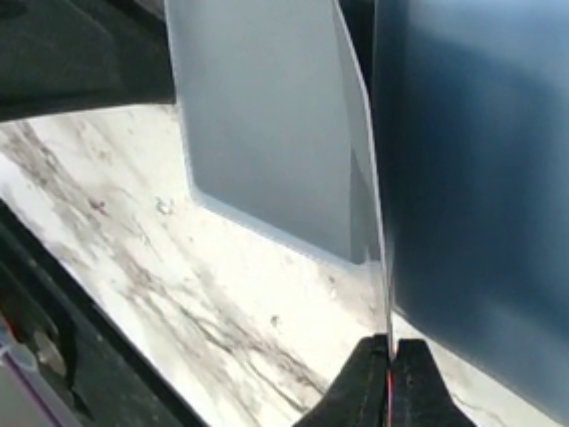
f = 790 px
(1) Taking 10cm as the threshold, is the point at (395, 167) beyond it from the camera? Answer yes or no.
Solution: Yes
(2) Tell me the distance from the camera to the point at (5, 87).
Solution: Approx. 19.7cm
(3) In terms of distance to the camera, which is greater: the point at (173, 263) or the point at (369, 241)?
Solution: The point at (173, 263)
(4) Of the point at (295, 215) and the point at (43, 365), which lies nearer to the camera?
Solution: The point at (295, 215)
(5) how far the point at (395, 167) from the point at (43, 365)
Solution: Approx. 40.2cm
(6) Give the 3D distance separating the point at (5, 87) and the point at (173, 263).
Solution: Approx. 11.9cm
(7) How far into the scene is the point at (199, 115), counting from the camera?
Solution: Approx. 19.9cm
